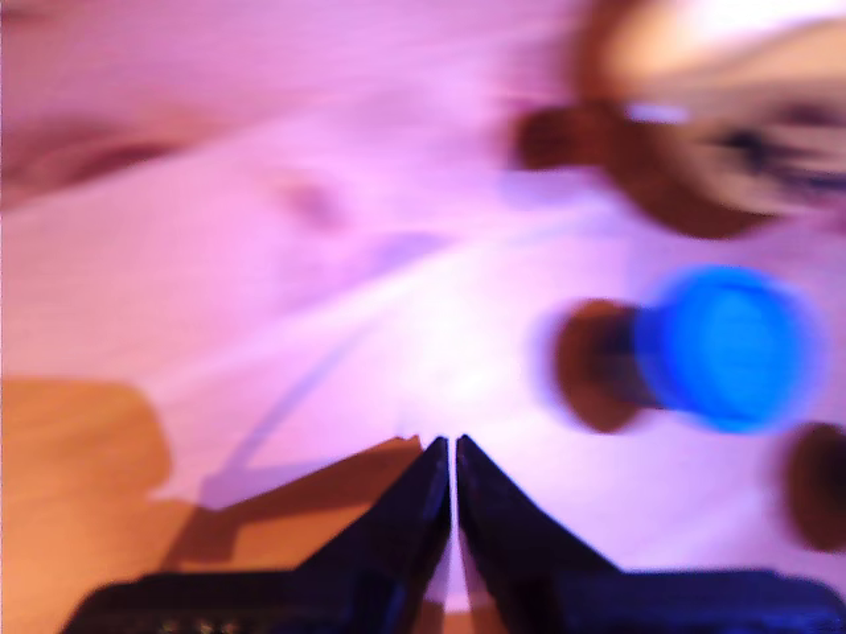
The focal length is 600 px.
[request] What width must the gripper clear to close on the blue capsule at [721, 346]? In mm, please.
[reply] 37 mm.
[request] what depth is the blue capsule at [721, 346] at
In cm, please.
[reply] 13.2 cm.
